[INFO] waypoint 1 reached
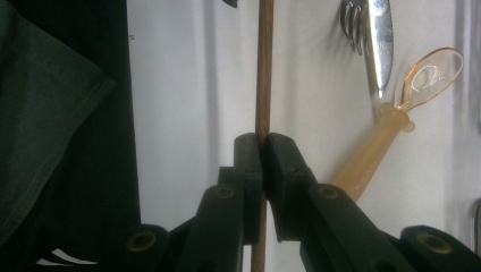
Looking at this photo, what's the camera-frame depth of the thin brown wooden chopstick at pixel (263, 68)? 3.5 inches.
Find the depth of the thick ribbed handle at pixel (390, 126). Maybe 6.4 inches.
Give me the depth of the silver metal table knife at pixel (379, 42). I'd say 6.5 inches.
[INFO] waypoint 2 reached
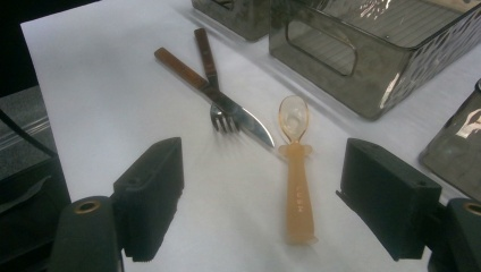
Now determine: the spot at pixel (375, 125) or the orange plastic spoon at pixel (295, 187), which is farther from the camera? The spot at pixel (375, 125) is deeper.
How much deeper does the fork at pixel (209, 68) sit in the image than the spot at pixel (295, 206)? 4.4 inches behind.
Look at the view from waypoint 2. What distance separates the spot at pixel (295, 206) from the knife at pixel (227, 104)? About 4.8 inches, straight-line.
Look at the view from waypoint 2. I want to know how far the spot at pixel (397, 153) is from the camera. It's 8.0 inches away.
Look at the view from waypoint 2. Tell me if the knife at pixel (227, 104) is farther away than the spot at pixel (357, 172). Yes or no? yes
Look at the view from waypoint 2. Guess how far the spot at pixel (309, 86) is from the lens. It's roughly 10.3 inches from the lens.
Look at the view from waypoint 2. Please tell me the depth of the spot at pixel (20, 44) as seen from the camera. Roughly 42.2 inches.
